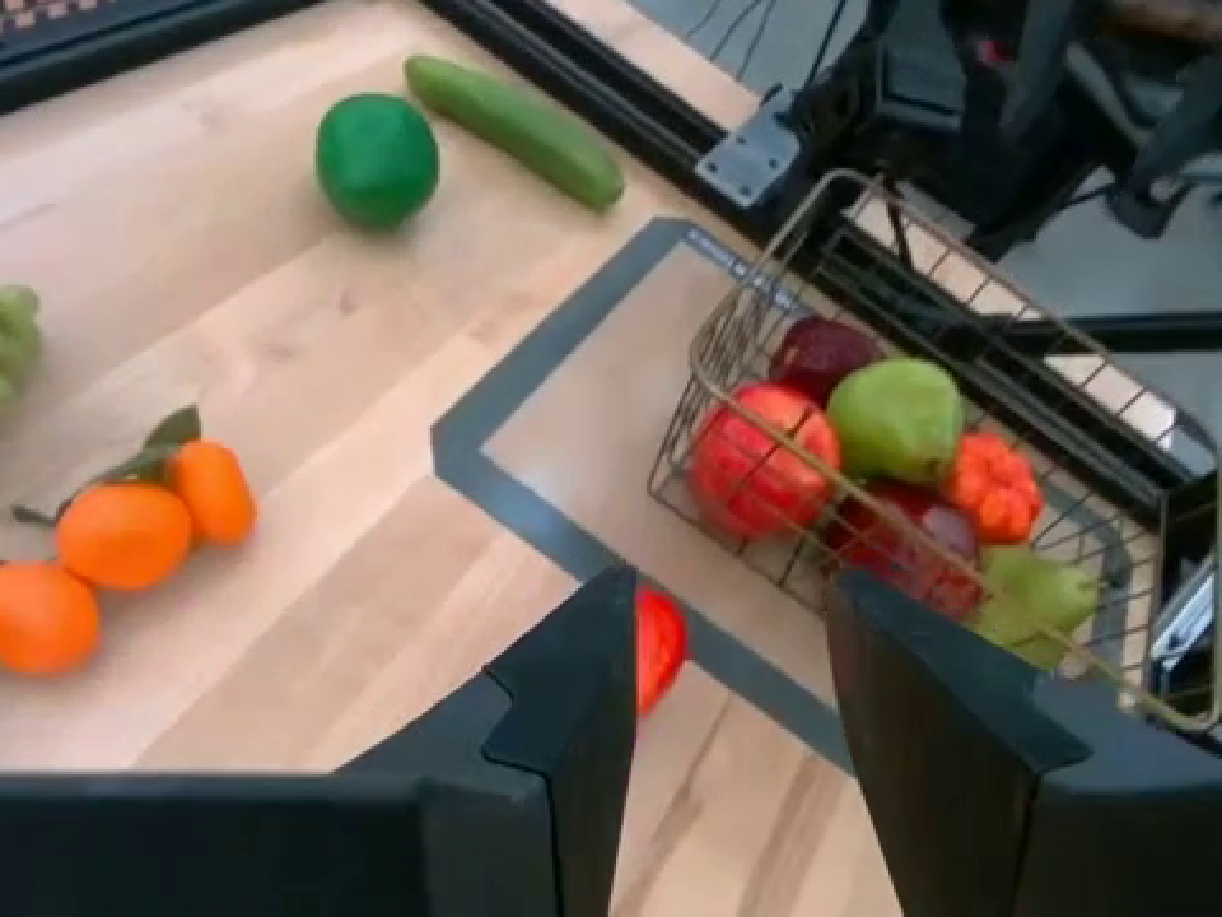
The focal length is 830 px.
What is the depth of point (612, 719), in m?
0.08
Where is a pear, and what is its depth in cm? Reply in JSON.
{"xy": [897, 403], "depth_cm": 43.2}
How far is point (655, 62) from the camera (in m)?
0.69
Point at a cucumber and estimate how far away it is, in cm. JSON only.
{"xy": [490, 105], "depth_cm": 54.3}
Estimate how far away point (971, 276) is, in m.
0.66
